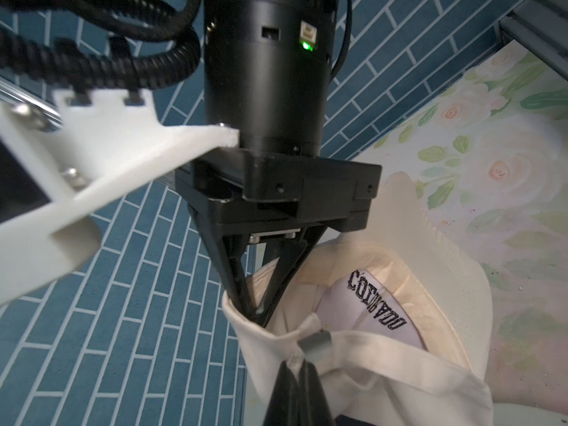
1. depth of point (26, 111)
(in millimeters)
Roughly 72mm from the viewpoint.
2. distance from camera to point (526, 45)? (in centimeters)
It's 39.5cm away.
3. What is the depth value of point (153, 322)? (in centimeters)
Roughly 52.8cm.
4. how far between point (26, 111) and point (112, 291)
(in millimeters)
It's about 549mm.
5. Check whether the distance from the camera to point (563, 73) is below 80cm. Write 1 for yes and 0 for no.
1
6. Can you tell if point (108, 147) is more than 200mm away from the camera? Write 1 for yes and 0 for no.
0
